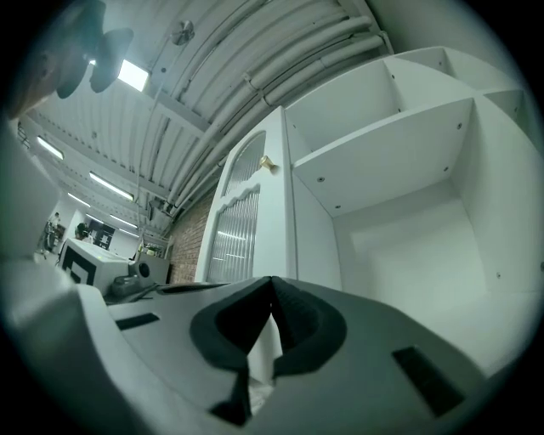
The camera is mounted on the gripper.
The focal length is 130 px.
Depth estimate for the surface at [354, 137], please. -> 15.9 cm
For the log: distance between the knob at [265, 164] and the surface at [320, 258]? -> 19.0 cm
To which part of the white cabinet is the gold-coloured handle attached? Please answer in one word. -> Door
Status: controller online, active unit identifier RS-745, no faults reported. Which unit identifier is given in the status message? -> RS-745
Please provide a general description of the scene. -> The view shows a white cabinet with open shelves and an open door fitted with a ribbed panel, seen past a dark gripper. Above it are exposed pipes and a corrugated ceiling with bright lights. A brick wall and some equipment are visible in the background.
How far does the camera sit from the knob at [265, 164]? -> 21.8 cm
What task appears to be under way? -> The gripper appears to be working at a white cabinet whose door is open.
